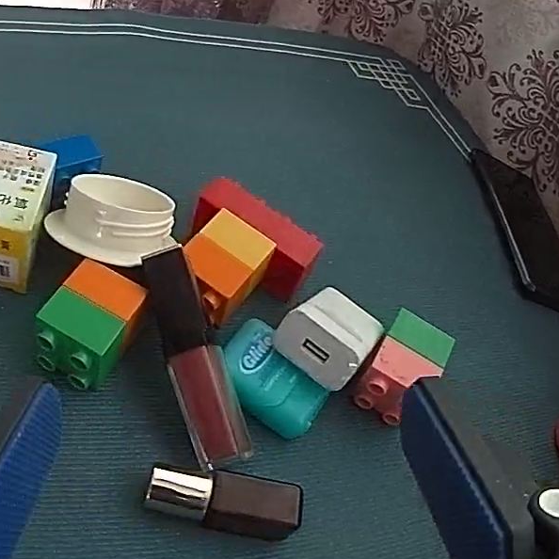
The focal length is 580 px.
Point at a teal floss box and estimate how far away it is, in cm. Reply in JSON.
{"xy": [275, 379], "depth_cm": 24.0}
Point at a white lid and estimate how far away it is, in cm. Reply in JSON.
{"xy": [112, 219], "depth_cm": 24.3}
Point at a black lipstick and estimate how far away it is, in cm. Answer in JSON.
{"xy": [228, 499], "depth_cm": 19.7}
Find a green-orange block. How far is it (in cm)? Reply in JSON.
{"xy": [91, 323], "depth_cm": 21.9}
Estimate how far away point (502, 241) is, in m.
0.385
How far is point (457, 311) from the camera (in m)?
0.320
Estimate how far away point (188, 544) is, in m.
0.197
